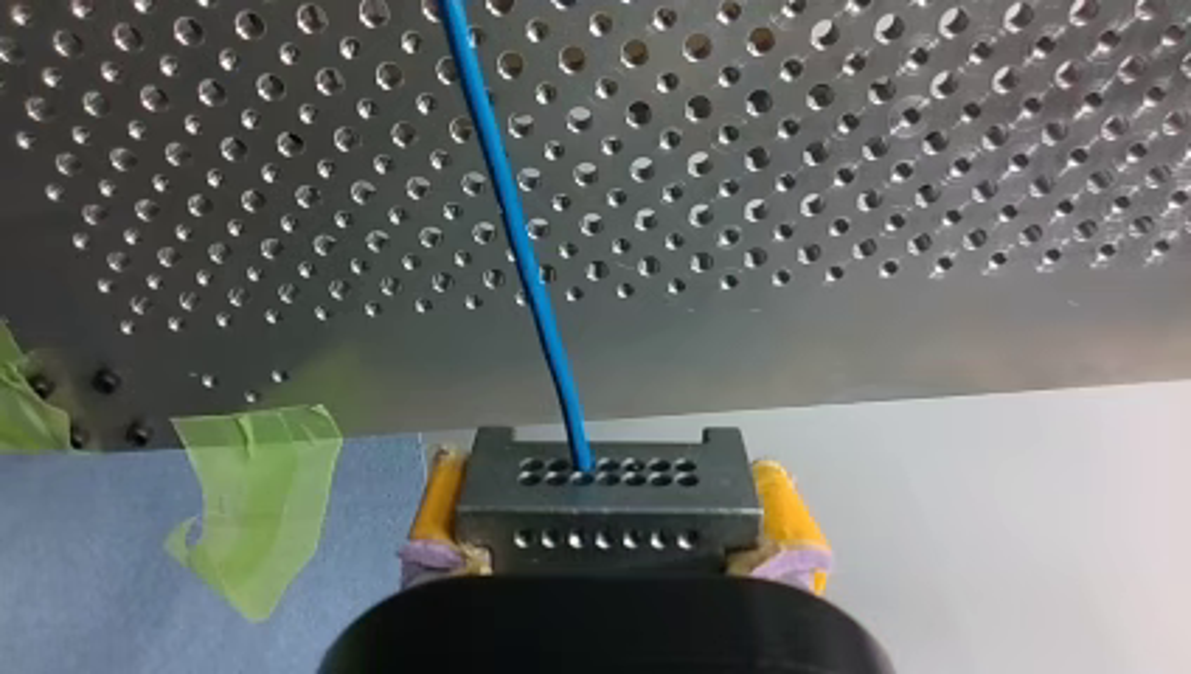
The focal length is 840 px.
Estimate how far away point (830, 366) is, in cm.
35.0
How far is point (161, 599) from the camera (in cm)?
52.4
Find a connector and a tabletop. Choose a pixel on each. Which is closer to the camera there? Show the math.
Connector: at (605, 495), depth ~ 11.5 cm
Tabletop: at (987, 504), depth ~ 58.5 cm
Comparison: 11.5 < 58.5
Closer to the camera: connector
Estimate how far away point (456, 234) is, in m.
0.312
